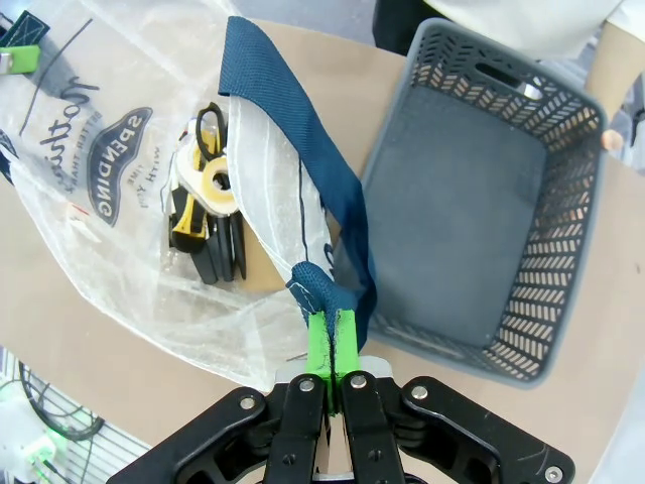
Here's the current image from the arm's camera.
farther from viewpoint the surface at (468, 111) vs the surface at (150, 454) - the surface at (468, 111)
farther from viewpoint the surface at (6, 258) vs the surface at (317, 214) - the surface at (6, 258)
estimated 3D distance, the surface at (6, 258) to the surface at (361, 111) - 58.2 cm
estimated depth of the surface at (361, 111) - 41.9 cm
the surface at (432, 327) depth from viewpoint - 40.2 cm
